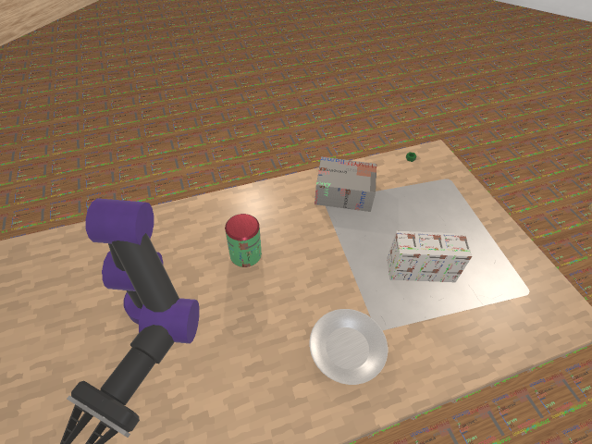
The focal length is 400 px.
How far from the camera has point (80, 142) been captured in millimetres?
2195

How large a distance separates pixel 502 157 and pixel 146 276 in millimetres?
2113

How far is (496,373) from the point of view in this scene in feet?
2.557

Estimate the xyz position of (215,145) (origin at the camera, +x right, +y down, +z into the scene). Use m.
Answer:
(-0.446, -0.421, 2.208)

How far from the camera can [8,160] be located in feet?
6.866

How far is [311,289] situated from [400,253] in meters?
0.210

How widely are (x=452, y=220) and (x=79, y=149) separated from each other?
77.90 inches

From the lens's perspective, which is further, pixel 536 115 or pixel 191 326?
pixel 536 115

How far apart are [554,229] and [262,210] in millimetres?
1557

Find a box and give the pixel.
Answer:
(427, 256)

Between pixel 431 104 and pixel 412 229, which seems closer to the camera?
pixel 412 229

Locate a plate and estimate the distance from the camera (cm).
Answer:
[348,346], 80.2 cm

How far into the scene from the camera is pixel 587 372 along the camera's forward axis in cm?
145.7

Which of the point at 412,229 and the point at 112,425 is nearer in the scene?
the point at 112,425

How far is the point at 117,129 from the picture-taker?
2274mm

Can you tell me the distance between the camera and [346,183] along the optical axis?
39.29 inches

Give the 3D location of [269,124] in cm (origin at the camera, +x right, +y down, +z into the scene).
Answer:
(-15.4, -57.0, 234.0)

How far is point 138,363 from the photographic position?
64.3cm

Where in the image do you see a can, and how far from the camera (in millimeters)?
[243, 240], 837 millimeters

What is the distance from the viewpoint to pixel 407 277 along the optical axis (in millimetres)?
896
